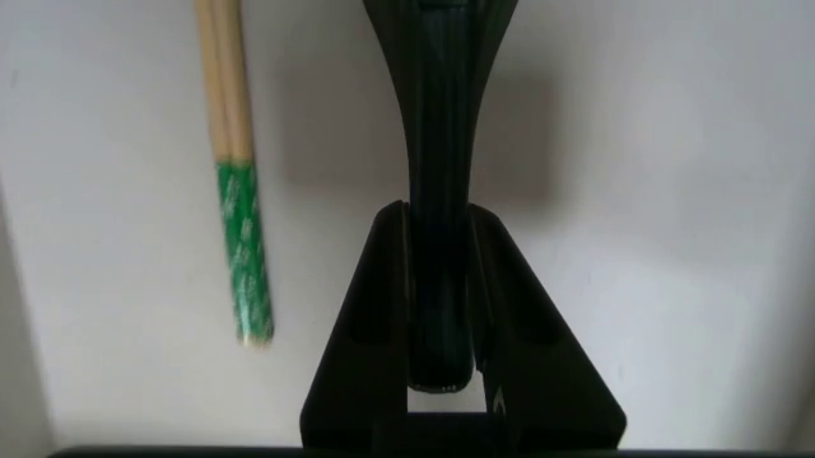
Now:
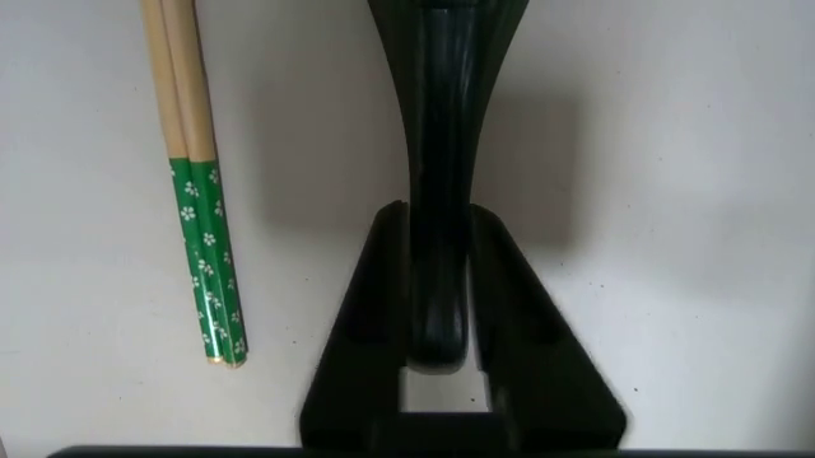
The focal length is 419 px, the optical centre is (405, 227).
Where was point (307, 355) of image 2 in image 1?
[328, 337]
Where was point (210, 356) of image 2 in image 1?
[240, 338]
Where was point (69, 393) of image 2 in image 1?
[110, 370]
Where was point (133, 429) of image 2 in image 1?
[166, 405]
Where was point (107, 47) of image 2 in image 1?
[162, 59]
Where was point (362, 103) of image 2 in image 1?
[383, 110]
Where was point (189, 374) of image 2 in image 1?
[219, 354]
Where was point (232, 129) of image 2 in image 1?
[268, 131]
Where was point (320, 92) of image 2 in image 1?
[347, 100]
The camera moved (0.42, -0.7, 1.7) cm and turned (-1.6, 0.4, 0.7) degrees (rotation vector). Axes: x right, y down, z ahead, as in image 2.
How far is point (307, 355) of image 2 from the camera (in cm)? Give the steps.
In image 1: (328, 337)
Lens distortion: small
With the camera's turn undone = (328, 337) rotated by (1.6, -0.4, -0.7) degrees = (327, 326)
Shift in y = 326 - 355 = -29 px
Pixels from centre = 326 - 227 = 99 px
Depth = (focal length * move down - pixels from centre * move ahead) / shift = (419 * (-0.7) - 99 * 1.7) / (-29) = (-293.3 - 168.3) / (-29) = -461.6 / (-29) = 15.9 cm
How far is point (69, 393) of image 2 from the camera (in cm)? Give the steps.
In image 1: (110, 370)
Lens distortion: small
With the camera's turn undone = (110, 370) rotated by (1.6, -0.4, -0.7) degrees = (110, 361)
Shift in x = 110 - 69 = 41 px
Pixels from centre = 110 - 405 = -295 px
Depth = (focal length * move right - pixels from centre * move ahead) / shift = (419 * 0.42 - (-295) * 1.7) / 41 = (175.98 - (-501.5)) / 41 = 677.48 / 41 = 16.5 cm
